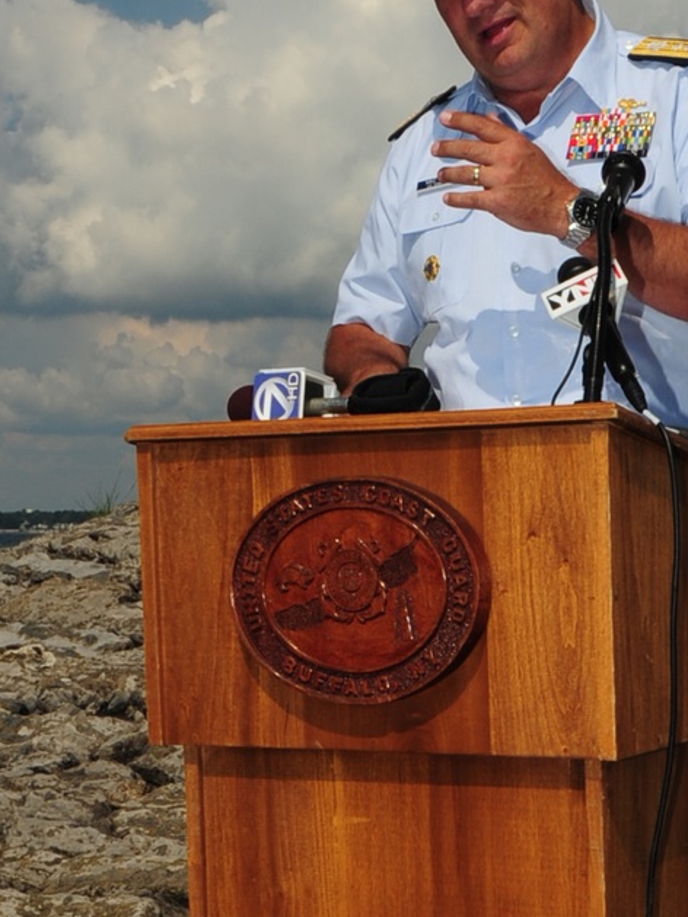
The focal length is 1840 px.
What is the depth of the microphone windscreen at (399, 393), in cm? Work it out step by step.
Opposite edges: (346, 404), (438, 398)
True span parallel to the image plane: about 13.4 cm
Span in pixels = sqrt((438 - 346)^2 + (404 - 398)^2) = 92 px
Depth = focal length * true span / span in pixels = 1840 * 13.4 / 92 = 268.0 cm
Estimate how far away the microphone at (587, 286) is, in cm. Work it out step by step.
Opposite edges: (544, 290), (626, 290)
True span parallel to the image plane: about 11.4 cm
Span in pixels = 626 - 544 = 82 px
Depth = focal length * true span / span in pixels = 1840 * 11.4 / 82 = 255.8 cm
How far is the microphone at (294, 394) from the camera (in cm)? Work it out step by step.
Opposite edges: (226, 407), (346, 401)
True span parallel to the image plane: about 17.6 cm
Span in pixels = sqrt((346 - 226)^2 + (407 - 401)^2) = 120 px
Depth = focal length * true span / span in pixels = 1840 * 17.6 / 120 = 269.9 cm
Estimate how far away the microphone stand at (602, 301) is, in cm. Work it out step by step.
Opposite edges: (632, 152), (633, 408)
True span parallel to the image plane: about 35.3 cm
Span in pixels = sqrt((633 - 632)^2 + (408 - 152)^2) = 256 px
Depth = focal length * true span / span in pixels = 1840 * 35.3 / 256 = 253.7 cm
